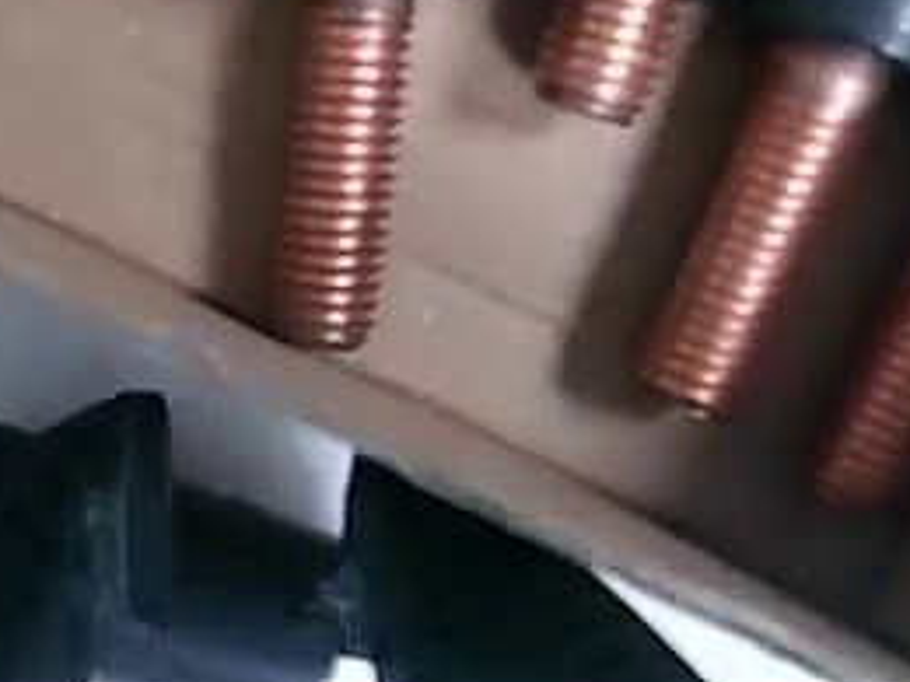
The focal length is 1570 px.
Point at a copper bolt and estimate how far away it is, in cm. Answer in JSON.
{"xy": [799, 145], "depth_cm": 12.1}
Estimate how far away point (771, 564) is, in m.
0.134
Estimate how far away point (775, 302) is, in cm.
12.5
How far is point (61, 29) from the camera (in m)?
0.130
